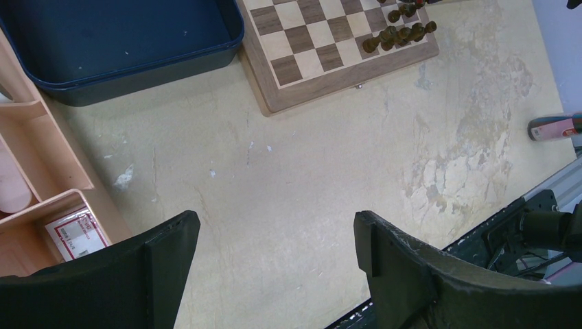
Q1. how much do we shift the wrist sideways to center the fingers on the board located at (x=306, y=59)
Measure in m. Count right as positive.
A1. +0.021

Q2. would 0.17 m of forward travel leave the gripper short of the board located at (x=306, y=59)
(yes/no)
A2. yes

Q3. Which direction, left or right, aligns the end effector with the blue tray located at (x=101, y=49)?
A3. left

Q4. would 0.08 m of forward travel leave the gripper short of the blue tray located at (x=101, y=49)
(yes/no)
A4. yes

